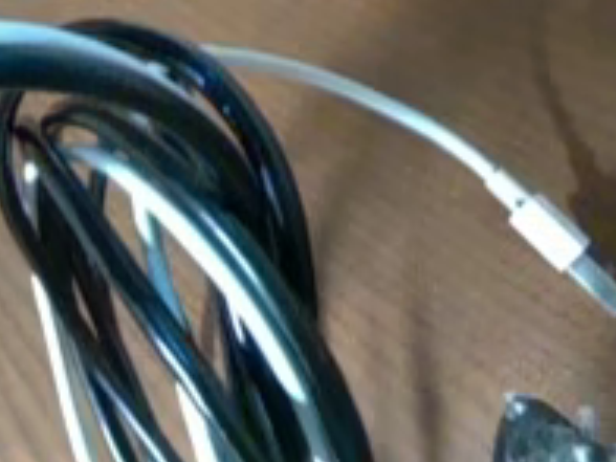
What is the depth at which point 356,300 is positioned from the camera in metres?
0.23

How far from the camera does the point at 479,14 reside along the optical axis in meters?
0.24

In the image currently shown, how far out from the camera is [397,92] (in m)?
0.24

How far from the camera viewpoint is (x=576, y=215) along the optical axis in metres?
0.21

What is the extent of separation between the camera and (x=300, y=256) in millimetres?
129

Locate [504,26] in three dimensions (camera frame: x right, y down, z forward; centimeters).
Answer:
(4.4, -4.7, 23.4)

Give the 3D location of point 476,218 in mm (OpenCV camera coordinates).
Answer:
(35, -3, 222)

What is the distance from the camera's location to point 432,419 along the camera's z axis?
0.698ft

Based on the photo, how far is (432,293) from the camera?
222 mm

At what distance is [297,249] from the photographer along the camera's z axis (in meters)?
0.13

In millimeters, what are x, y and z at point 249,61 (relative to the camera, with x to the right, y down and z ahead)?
(-16, -46, 271)

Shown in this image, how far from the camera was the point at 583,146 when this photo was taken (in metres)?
0.21
